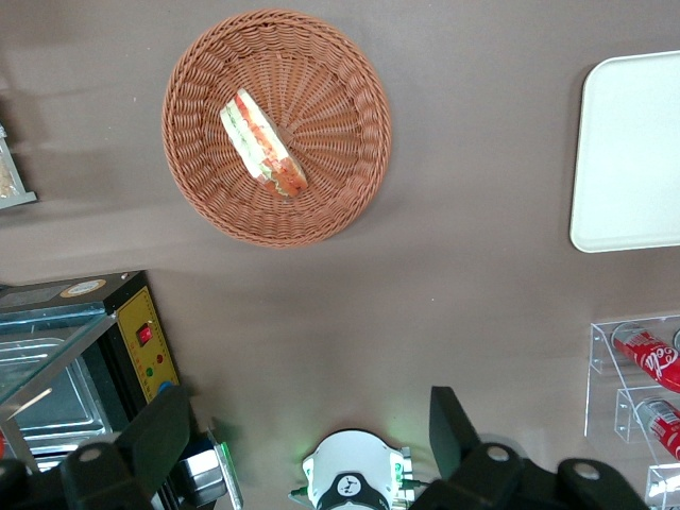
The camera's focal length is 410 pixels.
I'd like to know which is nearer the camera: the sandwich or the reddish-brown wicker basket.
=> the sandwich
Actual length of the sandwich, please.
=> 14.5 cm
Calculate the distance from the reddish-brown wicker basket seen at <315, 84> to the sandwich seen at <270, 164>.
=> 15.6 cm
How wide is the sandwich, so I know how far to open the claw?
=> 4.9 cm
